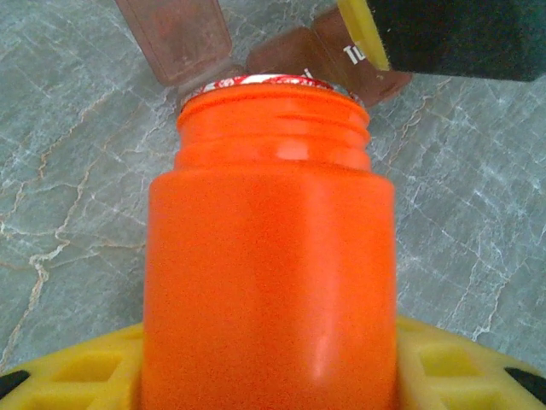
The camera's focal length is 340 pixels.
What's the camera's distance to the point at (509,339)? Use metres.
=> about 0.160 metres
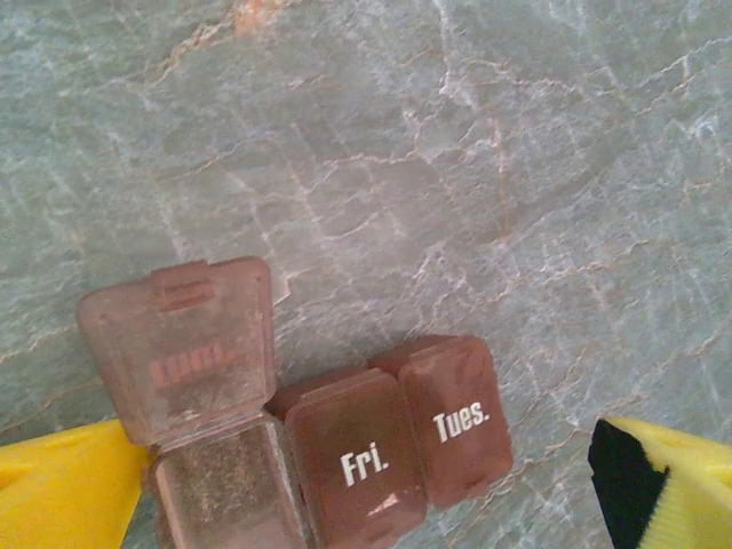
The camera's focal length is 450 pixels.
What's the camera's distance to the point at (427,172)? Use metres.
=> about 0.141 metres
